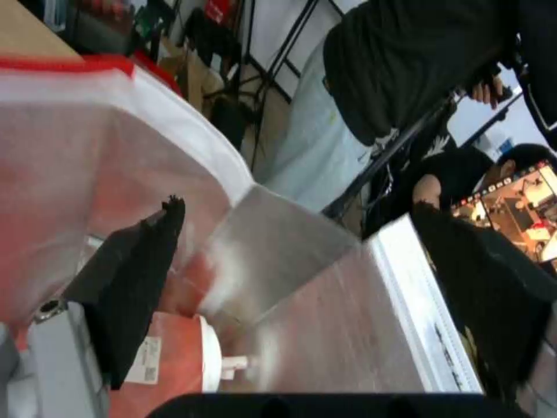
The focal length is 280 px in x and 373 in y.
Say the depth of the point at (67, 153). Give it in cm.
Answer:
It's 17.4 cm away.
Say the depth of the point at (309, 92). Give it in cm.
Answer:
It's 94.6 cm away.
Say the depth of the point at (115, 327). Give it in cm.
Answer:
It's 7.4 cm away.
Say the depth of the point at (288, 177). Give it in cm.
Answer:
It's 101.0 cm away.
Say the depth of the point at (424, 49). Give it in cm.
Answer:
It's 72.5 cm away.
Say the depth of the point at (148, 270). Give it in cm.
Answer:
It's 9.0 cm away.
